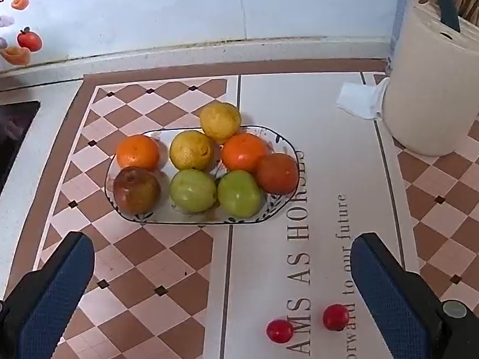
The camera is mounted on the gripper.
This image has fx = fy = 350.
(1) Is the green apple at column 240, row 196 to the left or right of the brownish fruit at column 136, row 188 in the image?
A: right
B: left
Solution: A
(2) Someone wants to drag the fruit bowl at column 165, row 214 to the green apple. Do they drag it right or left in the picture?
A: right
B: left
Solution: A
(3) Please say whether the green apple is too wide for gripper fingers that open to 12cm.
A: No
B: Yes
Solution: A
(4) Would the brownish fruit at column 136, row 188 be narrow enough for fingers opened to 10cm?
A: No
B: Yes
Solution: B
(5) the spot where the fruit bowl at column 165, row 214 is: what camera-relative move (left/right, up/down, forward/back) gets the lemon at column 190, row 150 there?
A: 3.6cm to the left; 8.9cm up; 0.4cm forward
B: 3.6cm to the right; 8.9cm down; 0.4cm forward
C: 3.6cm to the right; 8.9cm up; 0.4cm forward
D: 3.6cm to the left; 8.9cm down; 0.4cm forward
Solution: D
